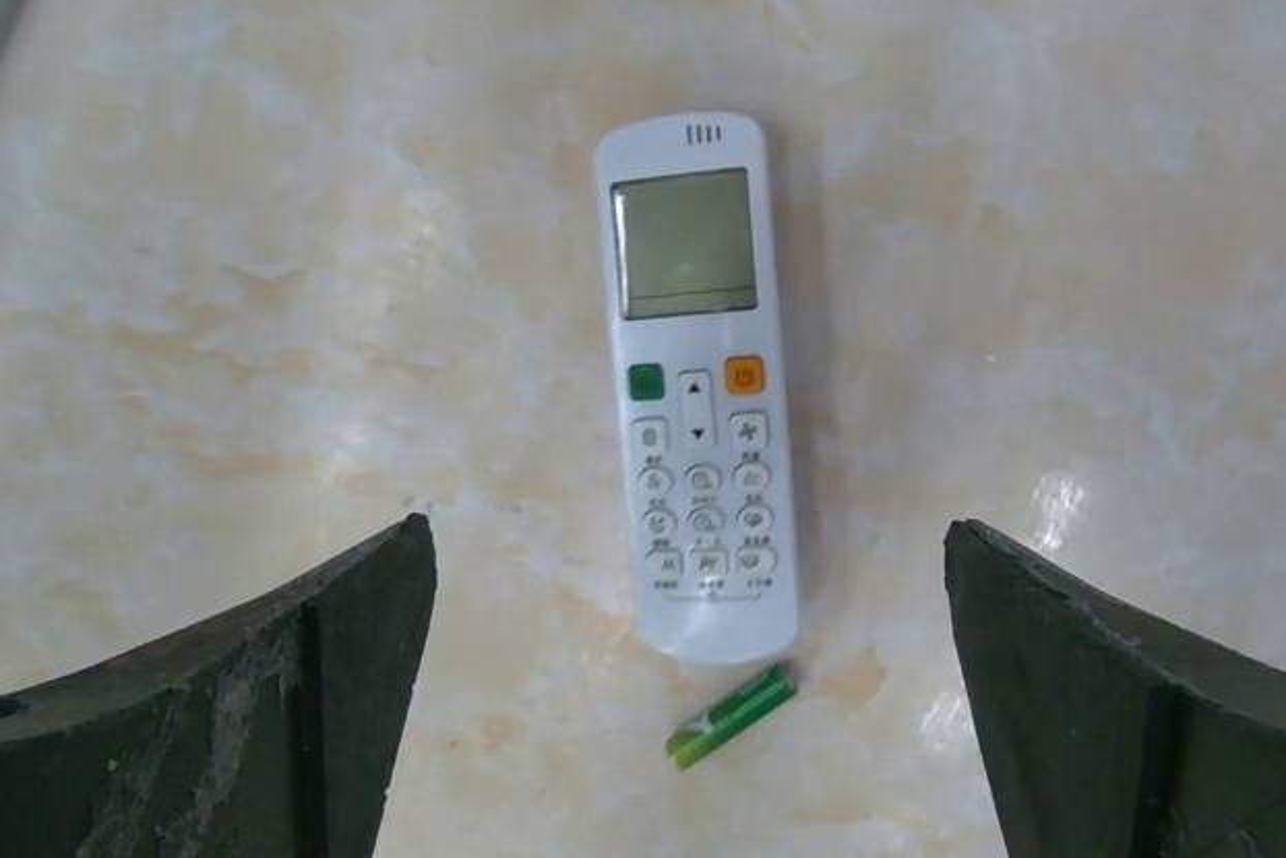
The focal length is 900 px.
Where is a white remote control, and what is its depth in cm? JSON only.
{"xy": [683, 189], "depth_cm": 23.0}
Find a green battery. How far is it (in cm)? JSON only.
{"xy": [714, 726], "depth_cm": 25.9}
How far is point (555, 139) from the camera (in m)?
0.26
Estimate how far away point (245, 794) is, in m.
0.09
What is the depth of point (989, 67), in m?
0.23
